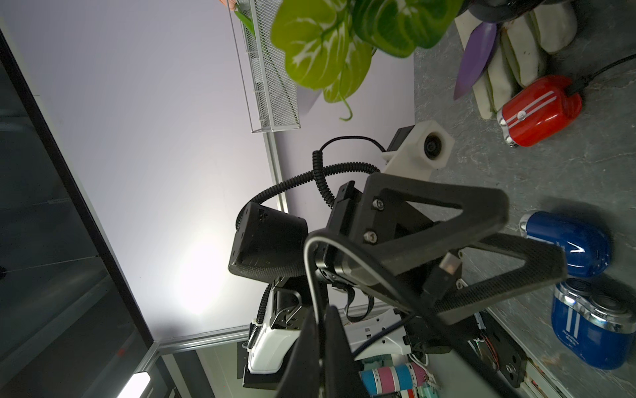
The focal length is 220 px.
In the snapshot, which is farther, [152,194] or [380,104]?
[152,194]

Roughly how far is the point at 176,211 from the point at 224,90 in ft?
1.181

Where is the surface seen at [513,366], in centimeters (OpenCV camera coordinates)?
(30.0, 25.0, 34.5)

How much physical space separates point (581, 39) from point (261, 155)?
1.921 feet

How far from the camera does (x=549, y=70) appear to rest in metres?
0.239

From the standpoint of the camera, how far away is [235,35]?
540 millimetres

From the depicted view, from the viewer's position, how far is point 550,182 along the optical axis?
257 mm

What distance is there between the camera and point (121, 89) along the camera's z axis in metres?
0.564

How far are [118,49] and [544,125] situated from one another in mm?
823

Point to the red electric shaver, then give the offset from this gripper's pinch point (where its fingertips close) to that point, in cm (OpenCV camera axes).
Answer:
(537,110), offset (22.4, -13.0, 13.4)

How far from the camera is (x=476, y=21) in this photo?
317mm

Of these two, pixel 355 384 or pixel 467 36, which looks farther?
pixel 467 36

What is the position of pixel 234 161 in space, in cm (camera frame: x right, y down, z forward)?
(-23.9, -8.5, 62.8)

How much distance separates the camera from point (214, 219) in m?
0.676

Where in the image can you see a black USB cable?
(434, 286)

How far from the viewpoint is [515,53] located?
0.265 m

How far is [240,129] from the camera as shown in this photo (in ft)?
1.981

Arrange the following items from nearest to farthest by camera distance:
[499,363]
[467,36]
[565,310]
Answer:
[565,310] → [467,36] → [499,363]

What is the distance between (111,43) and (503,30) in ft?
2.583
